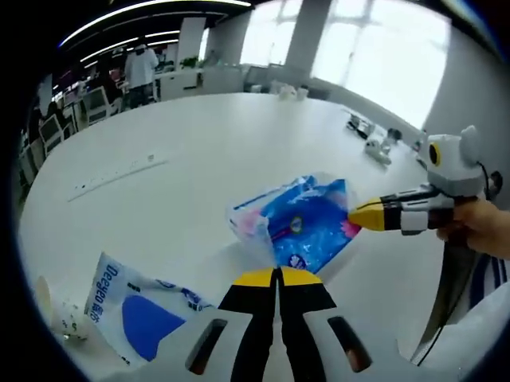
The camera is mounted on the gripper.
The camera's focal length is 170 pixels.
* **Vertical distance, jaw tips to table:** 7.9 cm.
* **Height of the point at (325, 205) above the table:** 7.9 cm.
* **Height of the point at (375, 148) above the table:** 3.1 cm.
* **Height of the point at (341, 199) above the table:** 8.1 cm.
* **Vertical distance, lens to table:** 20.1 cm.
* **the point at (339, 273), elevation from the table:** 0.0 cm.
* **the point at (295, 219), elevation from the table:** 7.7 cm.
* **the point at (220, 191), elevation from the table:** 0.0 cm.
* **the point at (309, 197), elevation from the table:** 8.6 cm.
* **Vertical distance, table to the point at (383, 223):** 10.0 cm.
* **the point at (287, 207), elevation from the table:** 8.4 cm.
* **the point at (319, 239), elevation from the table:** 6.9 cm.
